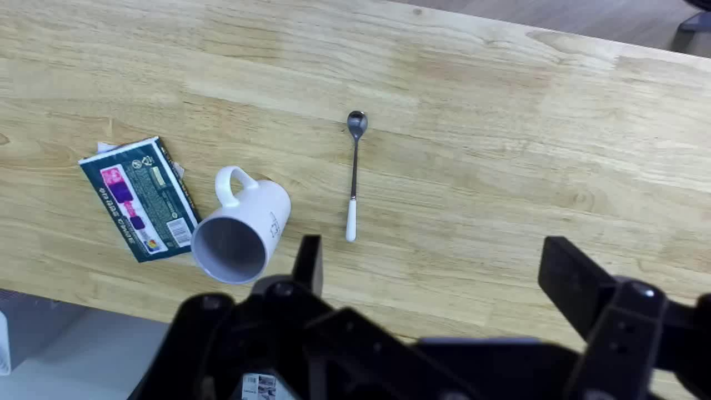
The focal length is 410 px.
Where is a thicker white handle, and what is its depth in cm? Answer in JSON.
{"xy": [351, 203], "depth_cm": 52.7}
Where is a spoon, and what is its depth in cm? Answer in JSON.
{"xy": [356, 121], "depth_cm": 47.6}
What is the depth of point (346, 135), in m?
0.50
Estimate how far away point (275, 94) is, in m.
0.49
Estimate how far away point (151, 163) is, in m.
0.52
